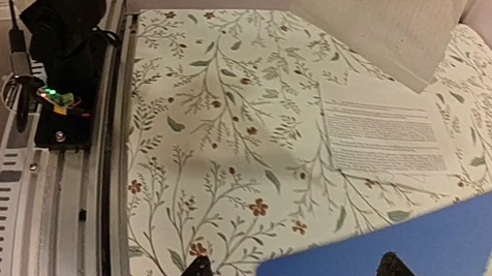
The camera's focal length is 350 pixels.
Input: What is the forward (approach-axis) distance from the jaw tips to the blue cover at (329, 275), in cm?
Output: Around 2.9cm to go.
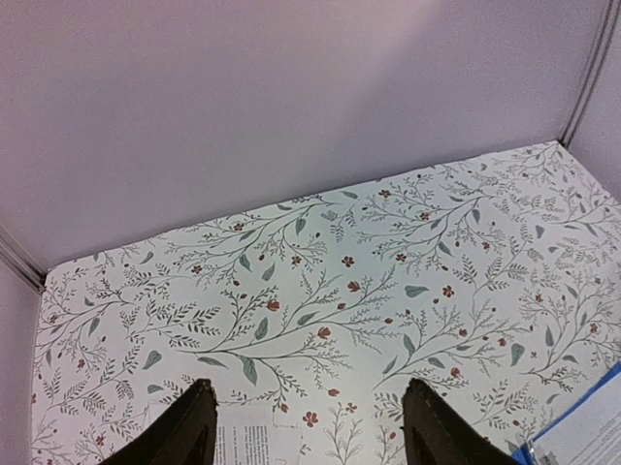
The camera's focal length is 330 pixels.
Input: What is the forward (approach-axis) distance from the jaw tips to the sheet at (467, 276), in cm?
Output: Around 28.9cm to go.
